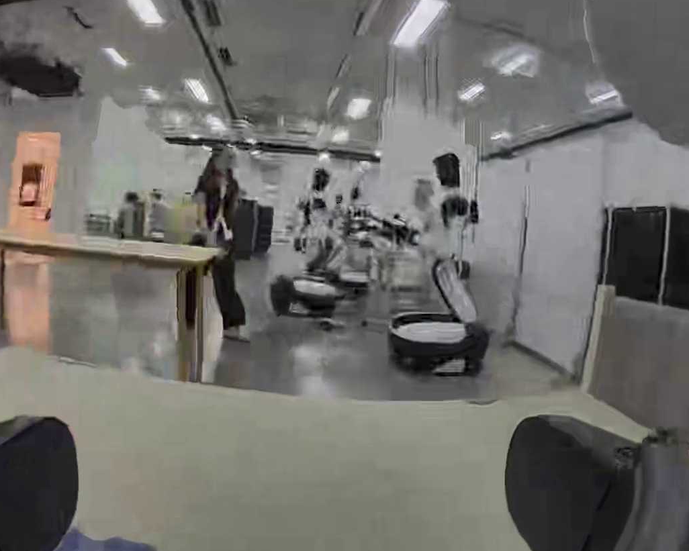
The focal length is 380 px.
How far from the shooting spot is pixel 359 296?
5.192 metres

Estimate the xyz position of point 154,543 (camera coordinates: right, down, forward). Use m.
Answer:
(-0.262, 0.412, 0.432)

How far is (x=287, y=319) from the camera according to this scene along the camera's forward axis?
390.8 centimetres

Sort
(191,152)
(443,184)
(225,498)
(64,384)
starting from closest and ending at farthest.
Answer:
1. (225,498)
2. (64,384)
3. (443,184)
4. (191,152)

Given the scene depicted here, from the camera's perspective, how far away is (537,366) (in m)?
2.864

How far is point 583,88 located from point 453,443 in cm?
957.3

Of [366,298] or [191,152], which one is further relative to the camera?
[191,152]

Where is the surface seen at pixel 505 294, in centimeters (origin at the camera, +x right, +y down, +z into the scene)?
(160.5, 21.1, 362.8)

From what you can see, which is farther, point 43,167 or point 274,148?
point 274,148

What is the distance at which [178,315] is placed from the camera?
1.785 metres

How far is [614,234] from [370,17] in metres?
4.581

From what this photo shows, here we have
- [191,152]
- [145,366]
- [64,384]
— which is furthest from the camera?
[191,152]

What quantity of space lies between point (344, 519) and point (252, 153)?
865.6 centimetres

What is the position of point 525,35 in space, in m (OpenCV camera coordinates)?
(3.720, -4.519, 5.979)

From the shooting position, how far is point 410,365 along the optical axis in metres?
2.629

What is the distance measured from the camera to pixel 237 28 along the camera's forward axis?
6397 millimetres

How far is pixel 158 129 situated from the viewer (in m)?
7.650

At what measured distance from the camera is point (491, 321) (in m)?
3.832

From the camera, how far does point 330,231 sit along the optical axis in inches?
154.20

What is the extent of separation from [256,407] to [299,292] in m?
2.881

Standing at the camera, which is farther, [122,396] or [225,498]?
[122,396]

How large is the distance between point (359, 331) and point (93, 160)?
18.712ft

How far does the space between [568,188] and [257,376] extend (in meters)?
2.740
